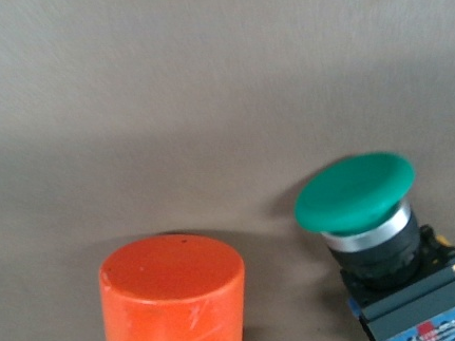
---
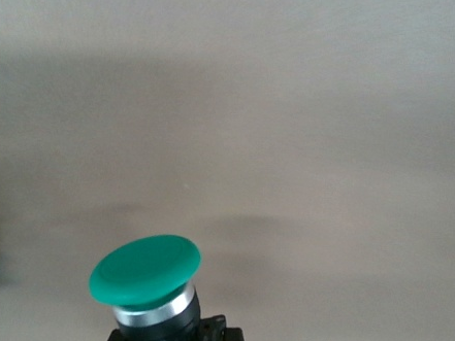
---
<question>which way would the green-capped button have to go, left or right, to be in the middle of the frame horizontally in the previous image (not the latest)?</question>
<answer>left</answer>
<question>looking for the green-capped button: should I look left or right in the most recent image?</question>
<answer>left</answer>
